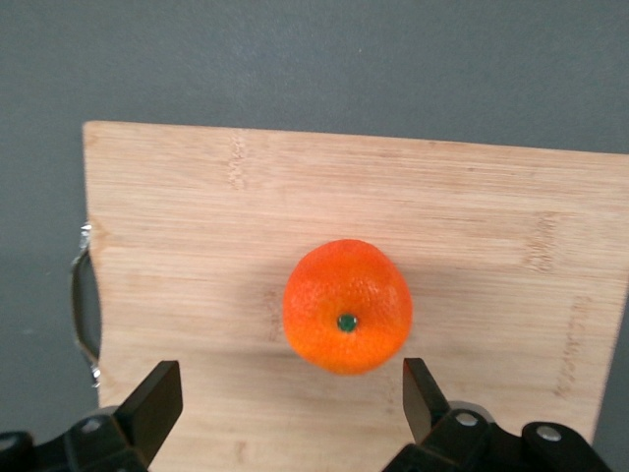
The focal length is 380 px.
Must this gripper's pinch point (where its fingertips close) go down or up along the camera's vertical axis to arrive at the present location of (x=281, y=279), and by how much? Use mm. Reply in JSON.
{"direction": "up", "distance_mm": 38}

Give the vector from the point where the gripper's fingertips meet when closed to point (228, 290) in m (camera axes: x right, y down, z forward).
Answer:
(-0.045, -0.031, 0.072)

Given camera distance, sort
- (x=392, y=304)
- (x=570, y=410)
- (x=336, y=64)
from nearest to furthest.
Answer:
(x=392, y=304) < (x=336, y=64) < (x=570, y=410)

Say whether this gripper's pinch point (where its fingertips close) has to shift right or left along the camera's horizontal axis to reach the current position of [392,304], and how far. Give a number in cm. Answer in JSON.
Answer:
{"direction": "right", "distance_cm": 4.6}

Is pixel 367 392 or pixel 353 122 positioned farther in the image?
pixel 367 392

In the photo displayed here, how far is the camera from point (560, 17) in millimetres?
211

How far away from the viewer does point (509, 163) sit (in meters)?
0.215

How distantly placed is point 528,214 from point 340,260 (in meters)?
0.118

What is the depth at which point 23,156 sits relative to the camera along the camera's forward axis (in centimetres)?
23.5

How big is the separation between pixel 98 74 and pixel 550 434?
272 millimetres

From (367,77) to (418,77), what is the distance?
0.097 feet

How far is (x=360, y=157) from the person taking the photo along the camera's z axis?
0.217 m

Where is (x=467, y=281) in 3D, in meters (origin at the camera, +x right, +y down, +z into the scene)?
(0.090, 0.025, 0.229)

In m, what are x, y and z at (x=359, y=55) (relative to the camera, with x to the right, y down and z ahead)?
(0.024, -0.106, 0.218)

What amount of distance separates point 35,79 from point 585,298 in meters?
0.356

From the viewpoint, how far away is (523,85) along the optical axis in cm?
21.8

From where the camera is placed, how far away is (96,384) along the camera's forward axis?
259 mm

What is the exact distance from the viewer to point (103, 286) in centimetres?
23.9

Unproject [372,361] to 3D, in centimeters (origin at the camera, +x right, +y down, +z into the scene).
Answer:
(2.7, 5.9, 18.5)

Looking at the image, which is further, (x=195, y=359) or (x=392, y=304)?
(x=195, y=359)

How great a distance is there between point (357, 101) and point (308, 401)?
0.627 feet

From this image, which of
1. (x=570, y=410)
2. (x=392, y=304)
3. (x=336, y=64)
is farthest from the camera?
(x=570, y=410)

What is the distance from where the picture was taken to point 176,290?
23.7 cm

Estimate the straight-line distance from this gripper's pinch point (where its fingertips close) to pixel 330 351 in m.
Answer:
0.027

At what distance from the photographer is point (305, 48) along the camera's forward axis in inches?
8.60

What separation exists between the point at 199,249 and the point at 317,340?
9.7cm
